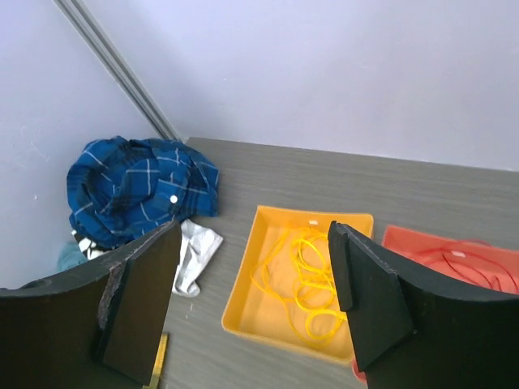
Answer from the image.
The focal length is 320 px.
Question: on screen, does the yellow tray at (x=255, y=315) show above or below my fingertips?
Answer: Below.

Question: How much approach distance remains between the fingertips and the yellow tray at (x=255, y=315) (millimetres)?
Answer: 87 millimetres.

